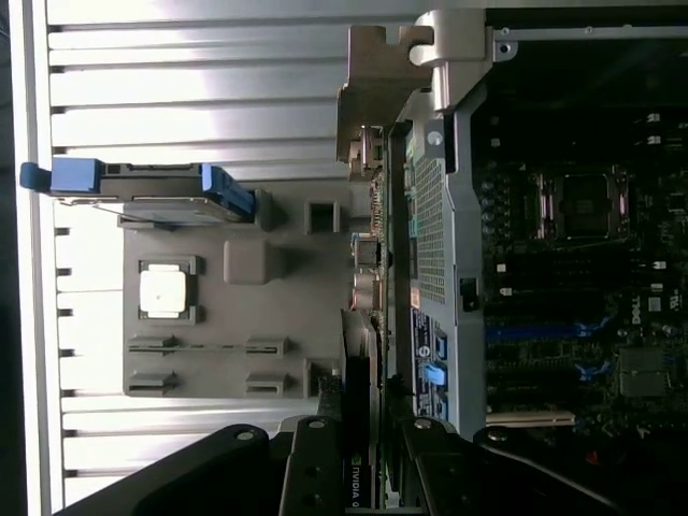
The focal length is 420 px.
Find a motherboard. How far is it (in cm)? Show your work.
Position in the image: (582, 190)
Endpoints: (579, 111), (579, 432)
Size in pixels = 432 - 111 = 321 px
True size ~ 30.2 cm
Distance from the camera = focal length * true size / size in pixels = 420 * 30.2 / 321 = 39.5 cm
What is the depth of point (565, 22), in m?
0.25
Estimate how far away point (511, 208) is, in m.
0.39
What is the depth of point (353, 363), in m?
0.14
